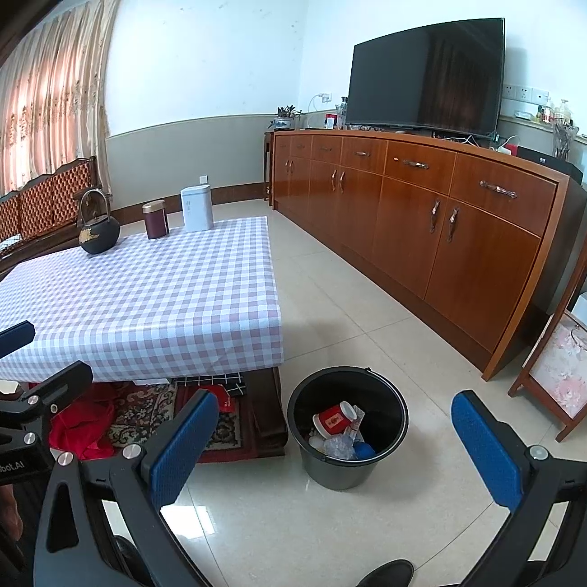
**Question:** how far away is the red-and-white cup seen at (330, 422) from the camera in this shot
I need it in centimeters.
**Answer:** Approx. 57.8 cm.

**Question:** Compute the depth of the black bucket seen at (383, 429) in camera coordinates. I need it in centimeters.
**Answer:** Approx. 60.9 cm.

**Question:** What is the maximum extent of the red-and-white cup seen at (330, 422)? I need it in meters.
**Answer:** Approx. 0.097 m.

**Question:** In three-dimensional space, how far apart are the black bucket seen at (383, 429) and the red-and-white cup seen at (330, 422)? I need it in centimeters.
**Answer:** Approx. 13.2 cm.

